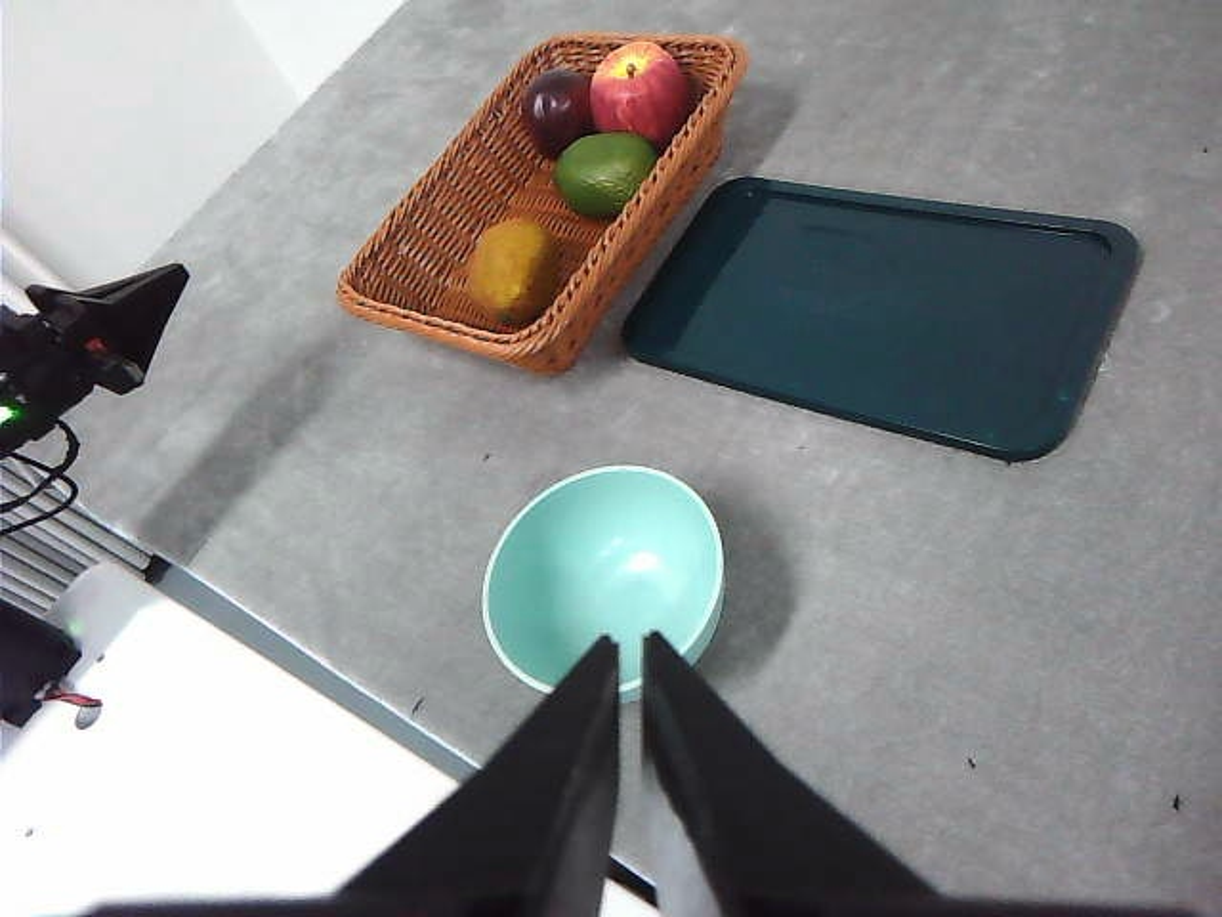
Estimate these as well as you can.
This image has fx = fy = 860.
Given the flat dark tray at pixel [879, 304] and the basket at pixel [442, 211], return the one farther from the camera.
the basket
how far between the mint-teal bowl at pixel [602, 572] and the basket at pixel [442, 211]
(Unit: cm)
32.0 cm
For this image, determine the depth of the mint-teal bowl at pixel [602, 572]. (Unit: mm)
459 mm
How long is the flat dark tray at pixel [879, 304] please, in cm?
26.8 cm
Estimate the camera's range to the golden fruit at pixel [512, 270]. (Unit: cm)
54.7 cm
